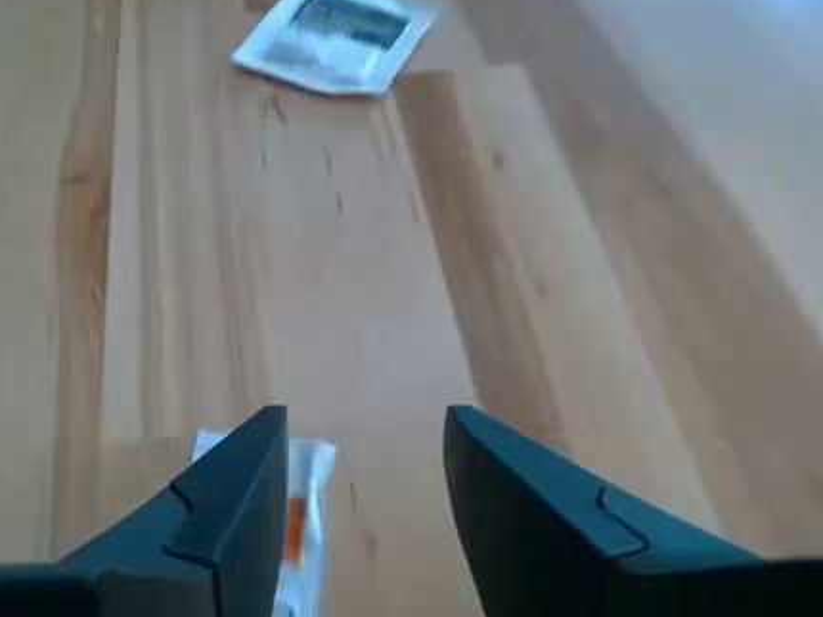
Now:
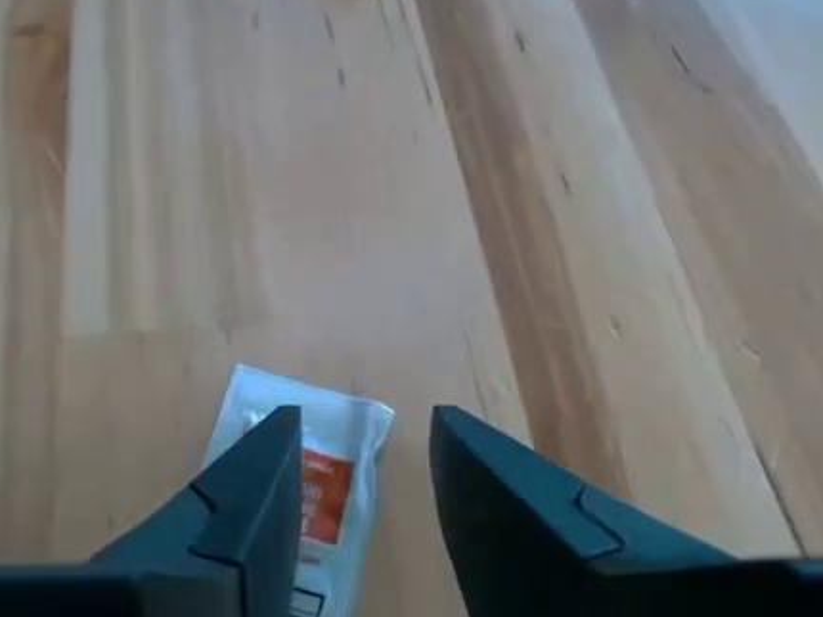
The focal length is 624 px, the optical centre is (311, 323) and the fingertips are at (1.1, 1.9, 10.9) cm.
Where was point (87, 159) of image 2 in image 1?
[123, 286]
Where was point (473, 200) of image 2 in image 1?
[455, 304]
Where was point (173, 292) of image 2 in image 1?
[195, 404]
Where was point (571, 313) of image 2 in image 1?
[550, 413]
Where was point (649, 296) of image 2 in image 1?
[622, 391]
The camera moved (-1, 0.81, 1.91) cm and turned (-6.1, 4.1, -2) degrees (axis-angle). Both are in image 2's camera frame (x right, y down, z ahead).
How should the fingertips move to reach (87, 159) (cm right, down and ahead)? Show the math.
Match in image 1: (123, 286)
Lens distortion: small
Corrected for the turn = (123, 286) rotated by (6.1, -4.1, 2) degrees = (73, 209)
Disparity in y = 209 - 159 = 50 px
Pixels from centre = 209 - 323 = -114 px
Depth = (focal length * move down - pixels from centre * move ahead) / disparity = (624 * 0.81 - (-114) * 1.91) / 50 = (505.44 - (-217.74)) / 50 = 723.18 / 50 = 14.5 cm
Right of the camera = (x - centre x) * depth / focal length = (87 - 311) * 14.5 / 624 = -5.2 cm
Down from the camera = (y - centre y) * depth / focal length = (159 - 323) * 14.5 / 624 = -3.8 cm
From the fingertips = (right, down, depth) - fingertips = (-5.2, -3.8, 14.5) - (1.1, 1.9, 10.9) = (-6.3, -5.7, 3.6) cm
Would closing now pinch that exact spot? no
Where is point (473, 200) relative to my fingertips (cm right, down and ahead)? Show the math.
Match in image 1: (455, 304)
Lens distortion: small
Corrected for the turn = (455, 304) rotated by (6.1, -4.1, 2) degrees = (411, 242)
Disparity in x = 411 - 473 = -62 px
Pixels from centre = 411 - 311 = 100 px
Depth = (focal length * move right - pixels from centre * move ahead) / disparity = (624 * (-1) - 100 * 1.91) / (-62) = (-624 - 191) / (-62) = -815 / (-62) = 13.1 cm
Right of the camera = (x - centre x) * depth / focal length = (473 - 311) * 13.1 / 624 = 3.4 cm
Down from the camera = (y - centre y) * depth / focal length = (200 - 323) * 13.1 / 624 = -2.6 cm
From the fingertips = (right, down, depth) - fingertips = (3.4, -2.6, 13.1) - (1.1, 1.9, 10.9) = (2.3, -4.5, 2.2) cm
Would closing now pinch that exact spot? no
